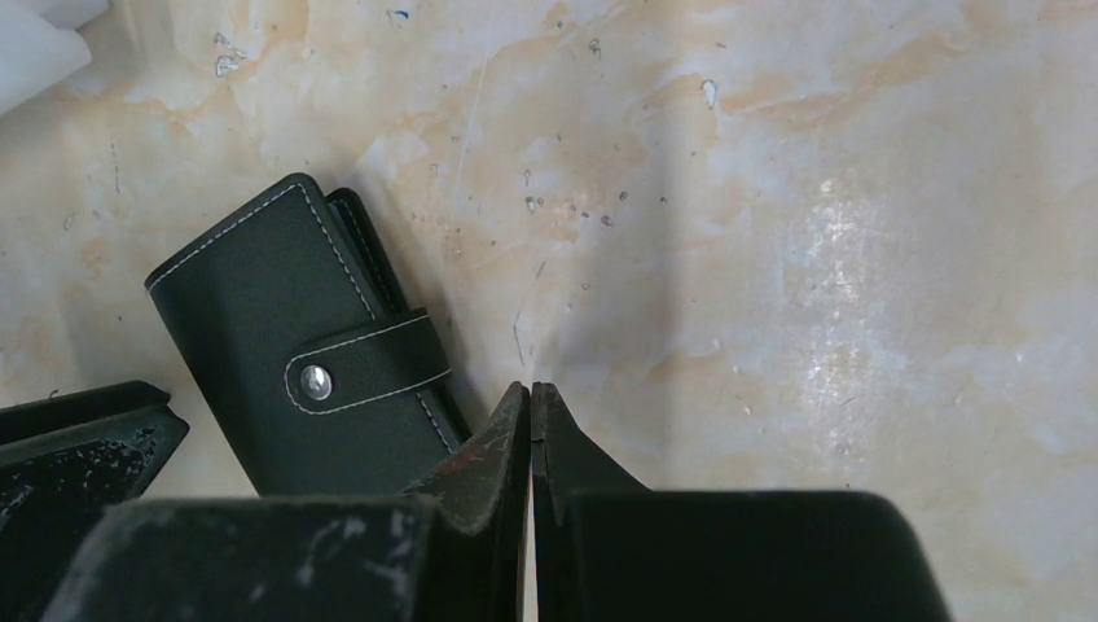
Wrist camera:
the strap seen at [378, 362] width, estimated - 2.0 cm
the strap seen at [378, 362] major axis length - 4.5 cm
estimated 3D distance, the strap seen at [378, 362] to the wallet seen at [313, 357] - 1.9 cm
